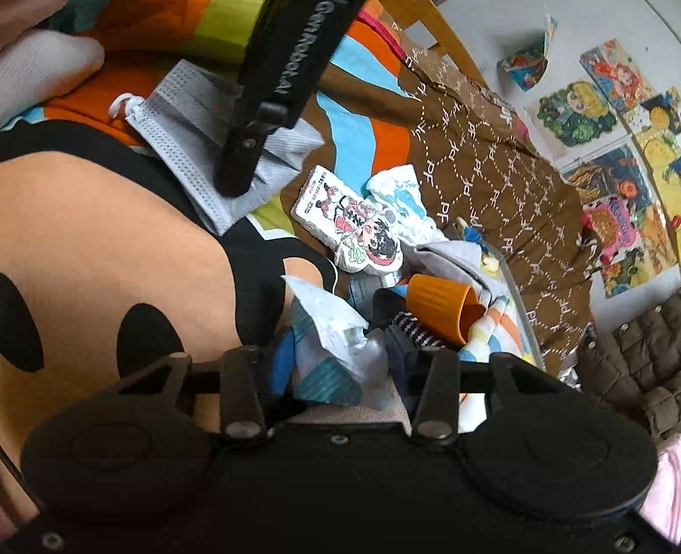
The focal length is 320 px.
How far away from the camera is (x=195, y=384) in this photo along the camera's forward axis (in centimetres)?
8.3

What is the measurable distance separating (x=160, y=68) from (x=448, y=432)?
250 mm

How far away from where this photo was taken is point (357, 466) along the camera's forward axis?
50 millimetres

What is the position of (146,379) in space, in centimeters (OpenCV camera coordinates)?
(-5.5, 2.9, 7.8)

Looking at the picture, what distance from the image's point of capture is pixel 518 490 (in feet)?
0.126

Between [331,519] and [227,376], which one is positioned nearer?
[331,519]

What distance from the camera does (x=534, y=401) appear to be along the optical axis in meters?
0.061

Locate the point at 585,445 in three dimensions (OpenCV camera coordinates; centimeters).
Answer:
(4.7, 3.3, 4.4)

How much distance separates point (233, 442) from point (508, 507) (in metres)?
0.051

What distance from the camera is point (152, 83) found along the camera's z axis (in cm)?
16.2

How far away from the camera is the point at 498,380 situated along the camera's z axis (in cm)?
7.6

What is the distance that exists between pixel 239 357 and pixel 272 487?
52mm

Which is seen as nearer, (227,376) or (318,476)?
(318,476)

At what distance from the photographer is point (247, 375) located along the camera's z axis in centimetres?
8.2

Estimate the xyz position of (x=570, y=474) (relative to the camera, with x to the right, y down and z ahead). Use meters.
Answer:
(0.040, 0.034, 0.038)

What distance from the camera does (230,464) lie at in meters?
0.049

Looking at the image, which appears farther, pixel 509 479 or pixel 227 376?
pixel 227 376

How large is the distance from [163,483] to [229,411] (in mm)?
25

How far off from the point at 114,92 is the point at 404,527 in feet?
0.798

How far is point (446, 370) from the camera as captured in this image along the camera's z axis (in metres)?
0.084

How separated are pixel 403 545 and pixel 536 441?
1.31 inches
